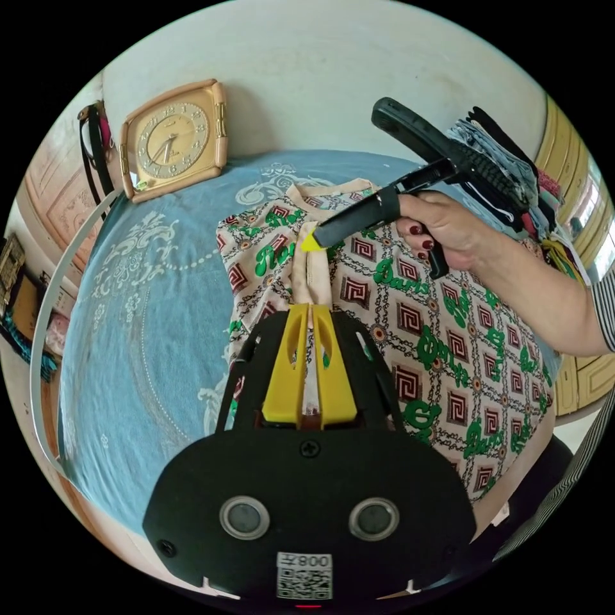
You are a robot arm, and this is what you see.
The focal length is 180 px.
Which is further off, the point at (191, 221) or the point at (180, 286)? the point at (191, 221)
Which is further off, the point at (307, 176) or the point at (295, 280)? the point at (307, 176)
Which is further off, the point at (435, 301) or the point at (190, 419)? the point at (435, 301)
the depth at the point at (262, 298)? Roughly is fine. 21 cm
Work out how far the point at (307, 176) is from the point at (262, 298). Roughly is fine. 38 cm
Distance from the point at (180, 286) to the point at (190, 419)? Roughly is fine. 19 cm
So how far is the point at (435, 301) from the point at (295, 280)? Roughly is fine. 21 cm
